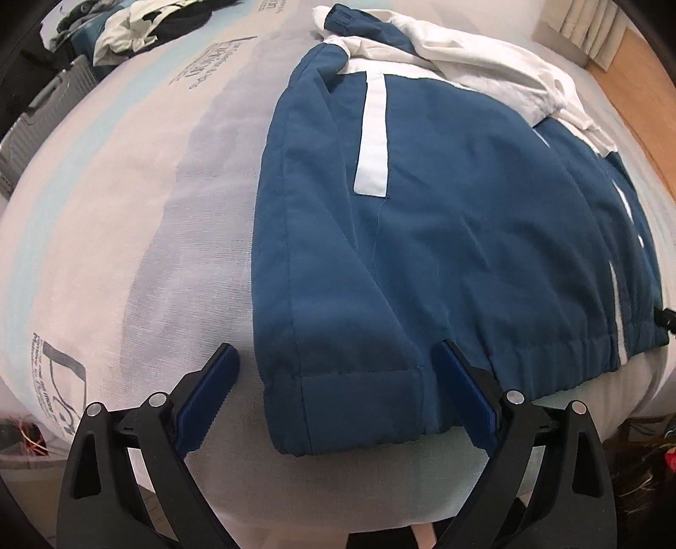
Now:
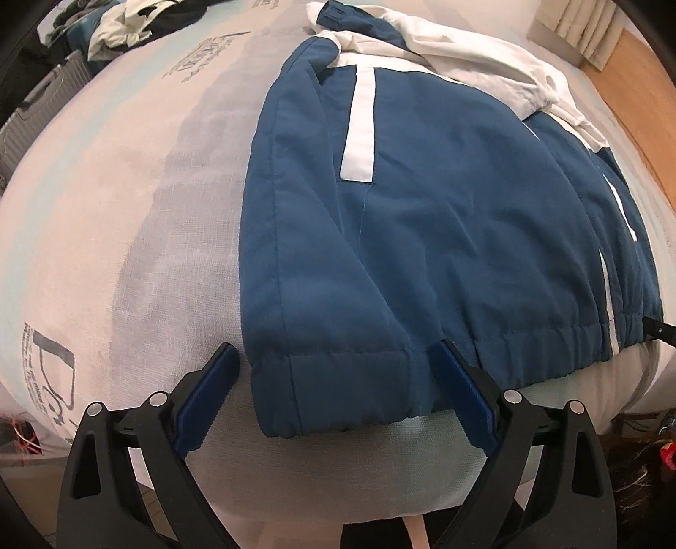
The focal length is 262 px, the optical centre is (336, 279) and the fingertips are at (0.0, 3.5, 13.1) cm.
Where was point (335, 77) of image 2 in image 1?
[346, 84]
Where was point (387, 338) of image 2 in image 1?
[399, 356]
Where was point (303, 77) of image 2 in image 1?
[312, 87]
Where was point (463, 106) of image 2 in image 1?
[475, 114]
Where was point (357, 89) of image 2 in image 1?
[368, 97]
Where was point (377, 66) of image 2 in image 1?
[387, 73]
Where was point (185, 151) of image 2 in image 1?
[196, 160]
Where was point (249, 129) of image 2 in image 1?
[261, 139]
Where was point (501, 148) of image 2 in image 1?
[514, 158]
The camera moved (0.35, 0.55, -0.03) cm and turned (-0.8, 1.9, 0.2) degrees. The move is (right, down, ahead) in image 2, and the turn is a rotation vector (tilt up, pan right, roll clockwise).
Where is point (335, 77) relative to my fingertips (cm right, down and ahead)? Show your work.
Match in image 1: (346, 84)
Lens distortion: too large to triangulate
Depth by eye: about 17.4 cm
Right of the camera: about -0.1 cm
Down from the camera: about -17.3 cm
Offset = (right, down, depth) - fingertips = (-0.1, -17.3, 17.4) - (0.0, 3.5, 13.1) = (-0.1, -20.8, 4.3) cm
Between the fingers? no
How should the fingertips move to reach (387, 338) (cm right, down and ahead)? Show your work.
Match in image 1: (399, 356)
Lens distortion: too large to triangulate
Depth by eye: about 9.3 cm
Right of the camera = (x - centre x) * depth / focal length = (387 - 336) * 9.3 / 262 = 1.8 cm
Down from the camera = (y - centre y) * depth / focal length = (338 - 279) * 9.3 / 262 = 2.1 cm
Offset = (right, down, depth) - fingertips = (1.8, 2.1, 9.3) - (0.0, 3.5, 13.1) = (1.8, -1.4, -3.8) cm
Between the fingers? no
